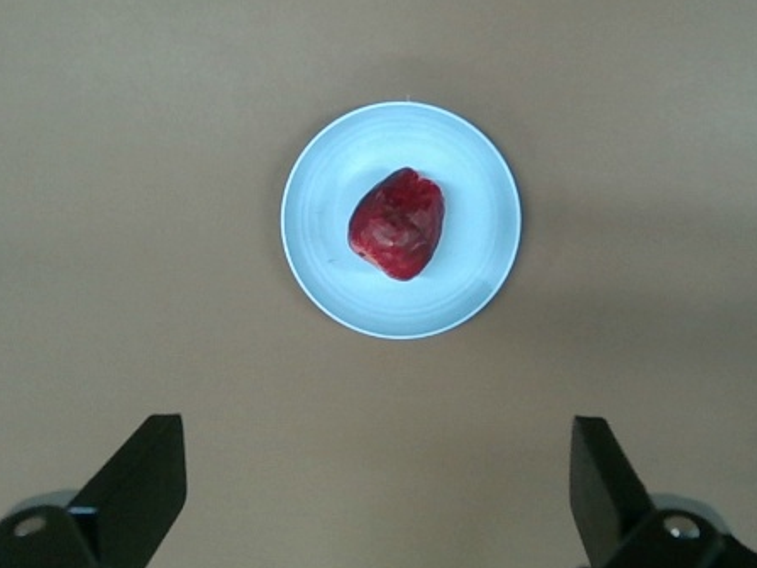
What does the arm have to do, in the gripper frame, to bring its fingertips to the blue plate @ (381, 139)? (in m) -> 0.021 metres to the left, 0.084 metres up, 0.397 metres forward.
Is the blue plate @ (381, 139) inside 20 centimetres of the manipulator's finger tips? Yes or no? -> no
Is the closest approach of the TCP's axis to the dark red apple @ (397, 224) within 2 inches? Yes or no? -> yes
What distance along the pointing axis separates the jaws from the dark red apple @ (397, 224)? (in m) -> About 0.301 metres.
